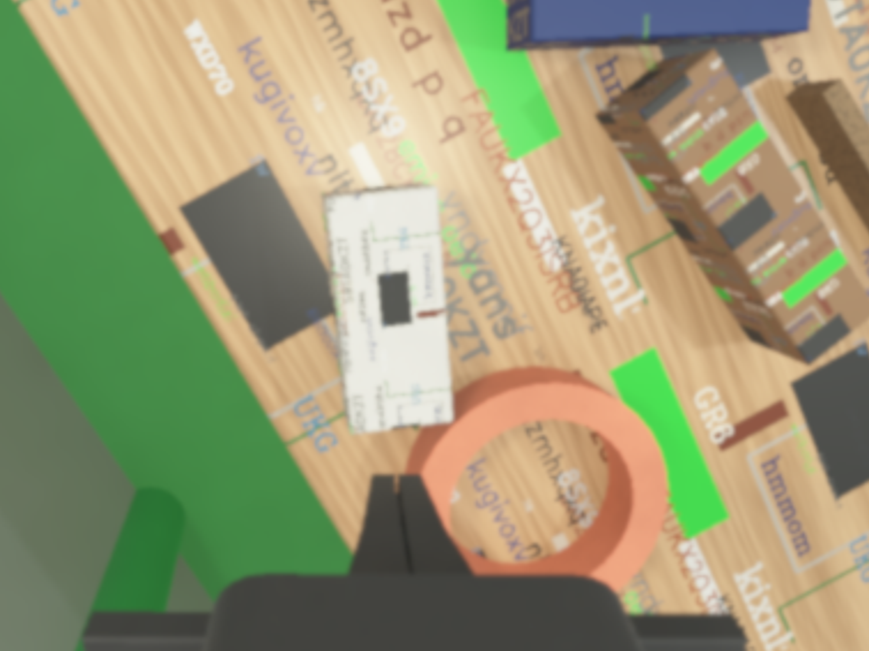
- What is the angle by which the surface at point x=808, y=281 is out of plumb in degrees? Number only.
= 90
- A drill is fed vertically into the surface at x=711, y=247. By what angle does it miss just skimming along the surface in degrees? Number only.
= 0
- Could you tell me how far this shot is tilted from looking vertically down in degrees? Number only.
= 18
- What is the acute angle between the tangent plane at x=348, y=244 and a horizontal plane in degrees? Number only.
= 0
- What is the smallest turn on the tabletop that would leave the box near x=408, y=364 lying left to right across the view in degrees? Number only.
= 86
